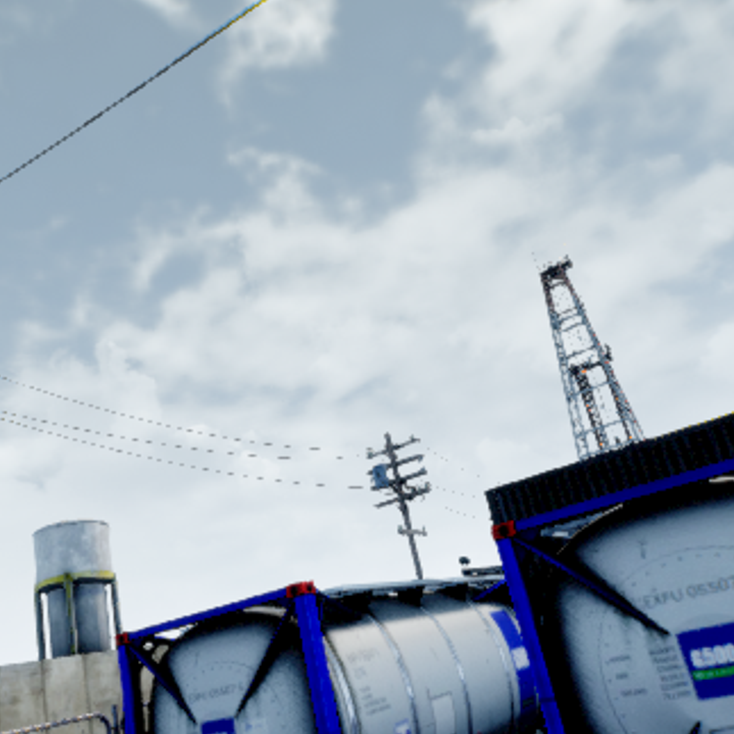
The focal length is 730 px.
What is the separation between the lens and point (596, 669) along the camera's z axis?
5992mm

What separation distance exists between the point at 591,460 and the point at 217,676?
14882mm

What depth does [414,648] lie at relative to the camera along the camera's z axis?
9.18 meters

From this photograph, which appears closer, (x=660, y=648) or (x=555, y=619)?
(x=660, y=648)

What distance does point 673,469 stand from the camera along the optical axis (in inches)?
762

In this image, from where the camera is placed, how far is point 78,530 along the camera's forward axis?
40.1 metres

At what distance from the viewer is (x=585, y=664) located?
19.9ft

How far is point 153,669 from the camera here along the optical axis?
838 centimetres

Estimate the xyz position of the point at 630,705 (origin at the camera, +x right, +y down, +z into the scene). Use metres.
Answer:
(2.11, 2.75, 5.76)

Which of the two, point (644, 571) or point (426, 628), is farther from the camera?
point (426, 628)

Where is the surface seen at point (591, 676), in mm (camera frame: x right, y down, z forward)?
(1876, 2624, 6010)

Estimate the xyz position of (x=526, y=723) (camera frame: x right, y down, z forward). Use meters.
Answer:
(2.54, 5.80, 11.44)

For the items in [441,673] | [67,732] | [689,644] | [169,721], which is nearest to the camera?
[689,644]

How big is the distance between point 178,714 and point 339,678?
2.05m

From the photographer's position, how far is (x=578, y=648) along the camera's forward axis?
614cm

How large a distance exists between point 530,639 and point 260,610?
130 inches

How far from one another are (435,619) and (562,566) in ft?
14.7

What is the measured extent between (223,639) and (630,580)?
4567mm

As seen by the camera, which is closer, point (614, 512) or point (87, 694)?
point (614, 512)

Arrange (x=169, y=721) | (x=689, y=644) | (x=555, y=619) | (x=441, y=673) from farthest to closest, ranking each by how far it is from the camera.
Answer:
(x=441, y=673) → (x=169, y=721) → (x=555, y=619) → (x=689, y=644)

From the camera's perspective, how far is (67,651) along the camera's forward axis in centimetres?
3786

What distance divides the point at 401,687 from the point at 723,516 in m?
4.44

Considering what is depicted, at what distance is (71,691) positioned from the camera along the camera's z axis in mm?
17261
